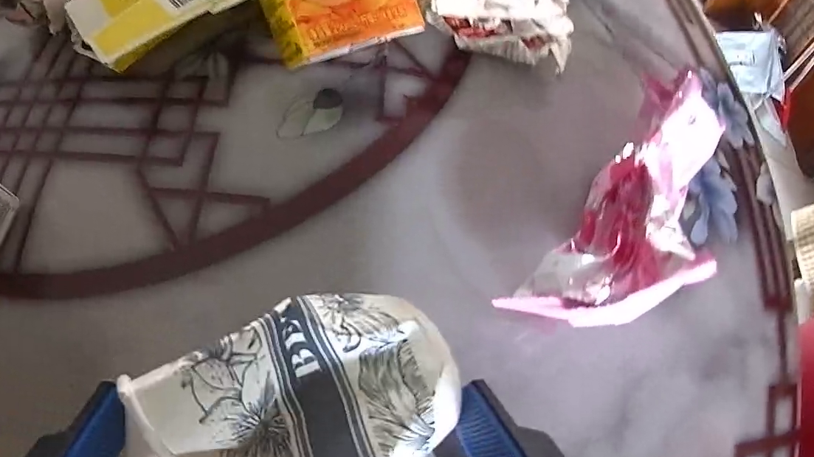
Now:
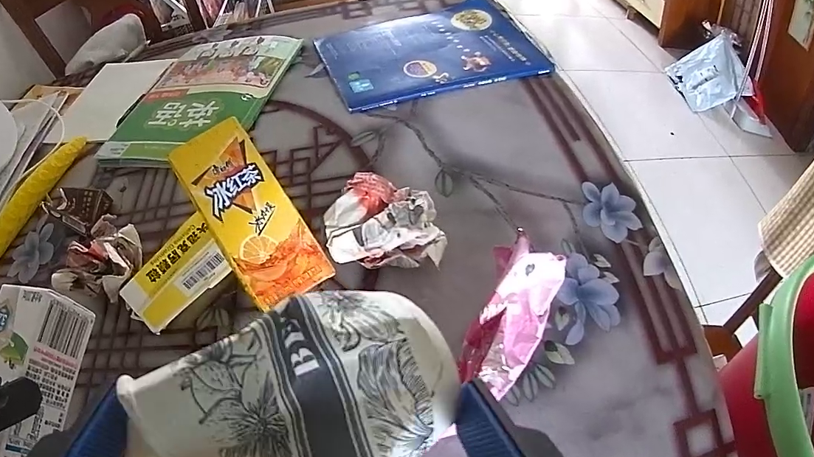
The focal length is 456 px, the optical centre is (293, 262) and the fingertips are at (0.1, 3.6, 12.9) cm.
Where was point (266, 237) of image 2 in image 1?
out of view
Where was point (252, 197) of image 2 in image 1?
out of view
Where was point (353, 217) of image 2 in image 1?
out of view
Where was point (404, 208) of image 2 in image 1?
out of view
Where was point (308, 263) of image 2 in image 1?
out of view
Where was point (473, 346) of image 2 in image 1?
[606, 200]
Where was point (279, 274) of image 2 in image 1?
[340, 0]
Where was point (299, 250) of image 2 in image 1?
out of view
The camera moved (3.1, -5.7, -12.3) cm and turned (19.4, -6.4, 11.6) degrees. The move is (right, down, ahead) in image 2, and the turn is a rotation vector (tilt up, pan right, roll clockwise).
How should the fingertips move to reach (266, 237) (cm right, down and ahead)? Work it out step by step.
Match in image 1: out of view, so can't triangulate
Depth ~ 30.5 cm
Right of the camera = (x - centre x) * depth / focal length = (266 - 293) * 30.5 / 456 = -1.8 cm
Down from the camera = (y - centre y) * depth / focal length = (237 - 262) * 30.5 / 456 = -1.7 cm
Offset = (right, down, depth) - fingertips = (-1.8, -1.7, 30.5) - (0.1, 3.6, 12.9) = (-1.9, -5.3, 17.6) cm
If I closed now, would that point be between the fingertips? no
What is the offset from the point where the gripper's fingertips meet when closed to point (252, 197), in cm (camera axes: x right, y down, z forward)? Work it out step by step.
Match in image 1: out of view, so can't triangulate
Depth ~ 30.5 cm
Right of the camera = (x - centre x) * depth / focal length = (252 - 293) * 30.5 / 456 = -2.7 cm
Down from the camera = (y - centre y) * depth / focal length = (197 - 262) * 30.5 / 456 = -4.3 cm
Offset = (right, down, depth) - fingertips = (-2.7, -4.3, 30.5) - (0.1, 3.6, 12.9) = (-2.8, -7.9, 17.6) cm
If I closed now, would that point be between the fingertips? no
